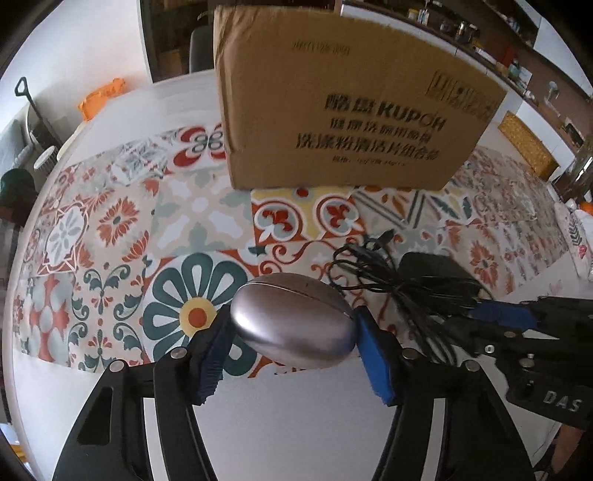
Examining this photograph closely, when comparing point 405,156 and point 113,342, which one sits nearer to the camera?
point 113,342

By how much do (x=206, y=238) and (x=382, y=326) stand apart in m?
0.146

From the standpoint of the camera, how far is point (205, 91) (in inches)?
12.14

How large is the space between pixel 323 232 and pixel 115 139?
343 mm

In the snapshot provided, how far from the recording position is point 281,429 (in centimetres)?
10.9

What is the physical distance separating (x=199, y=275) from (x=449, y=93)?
0.750 feet

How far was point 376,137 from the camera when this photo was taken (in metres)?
0.150

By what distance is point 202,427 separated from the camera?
0.103 m

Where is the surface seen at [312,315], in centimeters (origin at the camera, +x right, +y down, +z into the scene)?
(0.8, 2.8, 9.7)

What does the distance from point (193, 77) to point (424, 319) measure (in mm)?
576

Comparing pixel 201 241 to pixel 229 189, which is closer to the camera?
pixel 201 241

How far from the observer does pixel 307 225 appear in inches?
7.10

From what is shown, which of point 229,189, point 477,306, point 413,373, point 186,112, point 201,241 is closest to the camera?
point 413,373

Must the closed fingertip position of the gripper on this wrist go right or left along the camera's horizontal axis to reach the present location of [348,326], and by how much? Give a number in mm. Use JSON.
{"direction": "right", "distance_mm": 26}

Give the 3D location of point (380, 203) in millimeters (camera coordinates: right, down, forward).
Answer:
(80, -45, 199)

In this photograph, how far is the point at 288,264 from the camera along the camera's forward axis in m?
0.163

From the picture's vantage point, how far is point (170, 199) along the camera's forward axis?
0.184 m

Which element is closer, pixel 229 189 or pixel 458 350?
pixel 458 350

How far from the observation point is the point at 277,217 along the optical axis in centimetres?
18.1

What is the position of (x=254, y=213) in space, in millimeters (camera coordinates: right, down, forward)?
(-32, -31, 181)

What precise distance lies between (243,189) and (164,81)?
18.49 inches

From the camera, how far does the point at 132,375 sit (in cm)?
6.1

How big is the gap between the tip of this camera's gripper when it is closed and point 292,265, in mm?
41

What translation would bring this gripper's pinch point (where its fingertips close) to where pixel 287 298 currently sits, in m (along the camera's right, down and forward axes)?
(-0.003, -0.014, -0.030)

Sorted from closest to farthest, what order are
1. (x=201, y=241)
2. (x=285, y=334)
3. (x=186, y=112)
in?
(x=285, y=334) → (x=201, y=241) → (x=186, y=112)

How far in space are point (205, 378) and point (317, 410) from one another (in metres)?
0.085

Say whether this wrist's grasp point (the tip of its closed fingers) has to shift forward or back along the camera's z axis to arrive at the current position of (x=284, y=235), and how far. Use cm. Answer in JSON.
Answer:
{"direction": "forward", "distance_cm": 4.3}
